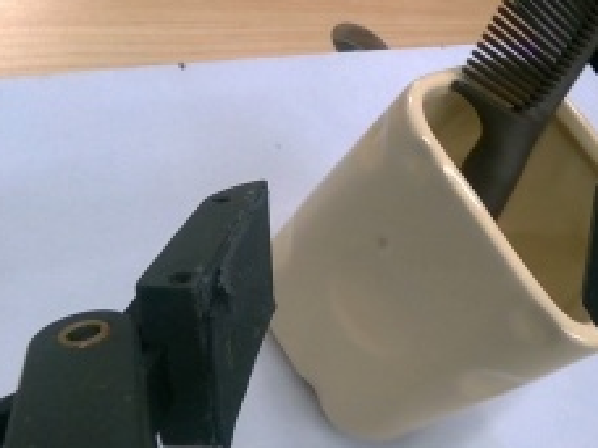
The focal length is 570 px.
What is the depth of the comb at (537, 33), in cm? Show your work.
Physical size ≈ 2.9 cm
Edge pixels: (500, 13), (587, 62)
Size in pixels = sqrt((587 - 500)^2 + (62 - 13)^2) = 100 px
Distance = focal length * physical size / size in pixels = 570 * 2.9 / 100 = 16.5 cm
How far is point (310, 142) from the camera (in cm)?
28.0
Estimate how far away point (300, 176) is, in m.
0.264
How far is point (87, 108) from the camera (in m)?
0.223
